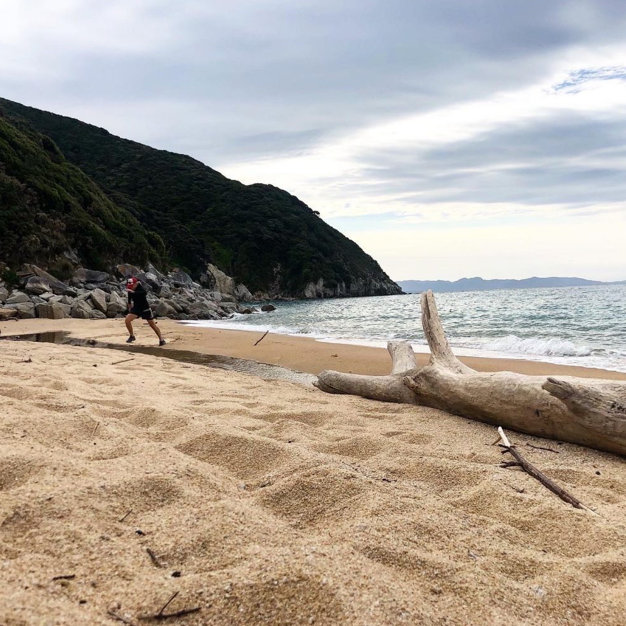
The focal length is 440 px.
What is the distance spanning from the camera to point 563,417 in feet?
11.4

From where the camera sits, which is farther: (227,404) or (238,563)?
(227,404)

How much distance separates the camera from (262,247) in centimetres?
7017

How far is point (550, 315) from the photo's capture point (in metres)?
19.6

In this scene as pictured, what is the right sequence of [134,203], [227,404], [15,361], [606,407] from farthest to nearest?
[134,203]
[15,361]
[227,404]
[606,407]

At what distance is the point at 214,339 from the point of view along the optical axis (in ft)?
39.9

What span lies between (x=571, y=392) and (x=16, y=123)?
154 ft

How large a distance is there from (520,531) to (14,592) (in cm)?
207

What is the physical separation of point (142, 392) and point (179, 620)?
3.41m

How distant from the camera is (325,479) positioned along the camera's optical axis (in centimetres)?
244

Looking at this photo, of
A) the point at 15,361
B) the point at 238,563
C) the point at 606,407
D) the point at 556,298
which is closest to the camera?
the point at 238,563

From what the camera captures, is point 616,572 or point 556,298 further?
point 556,298

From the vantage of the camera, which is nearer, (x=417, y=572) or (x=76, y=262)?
(x=417, y=572)

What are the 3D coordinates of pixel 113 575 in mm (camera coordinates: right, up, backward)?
(-687, -908, -1522)

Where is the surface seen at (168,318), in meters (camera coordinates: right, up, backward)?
(-7.32, -0.31, -22.34)

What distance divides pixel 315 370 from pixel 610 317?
585 inches

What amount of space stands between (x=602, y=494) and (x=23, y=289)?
22.8m

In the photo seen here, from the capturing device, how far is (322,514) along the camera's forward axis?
7.02 feet

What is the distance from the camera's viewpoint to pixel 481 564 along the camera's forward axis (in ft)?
5.93

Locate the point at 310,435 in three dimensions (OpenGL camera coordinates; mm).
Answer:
(-22, -960, -3442)

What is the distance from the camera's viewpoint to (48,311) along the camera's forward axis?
649 inches

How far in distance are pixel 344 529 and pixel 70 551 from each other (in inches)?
43.2

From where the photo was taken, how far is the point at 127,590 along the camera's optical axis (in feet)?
4.75
